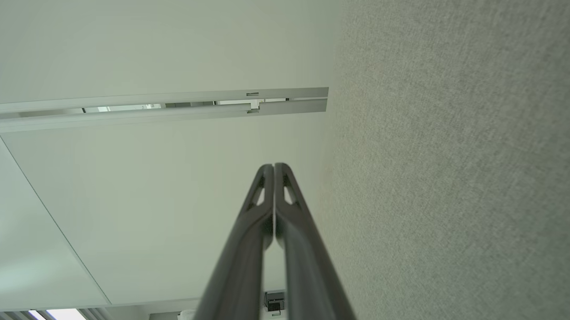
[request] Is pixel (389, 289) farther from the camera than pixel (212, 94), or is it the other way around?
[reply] That's pixel (212, 94).
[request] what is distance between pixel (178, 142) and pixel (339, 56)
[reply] ~61.9 cm
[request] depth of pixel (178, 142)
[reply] Estimated at 80.8 cm.
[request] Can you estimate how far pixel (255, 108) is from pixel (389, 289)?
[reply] Roughly 61.6 cm in a straight line.
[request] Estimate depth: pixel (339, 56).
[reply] It's roughly 35.4 cm from the lens.
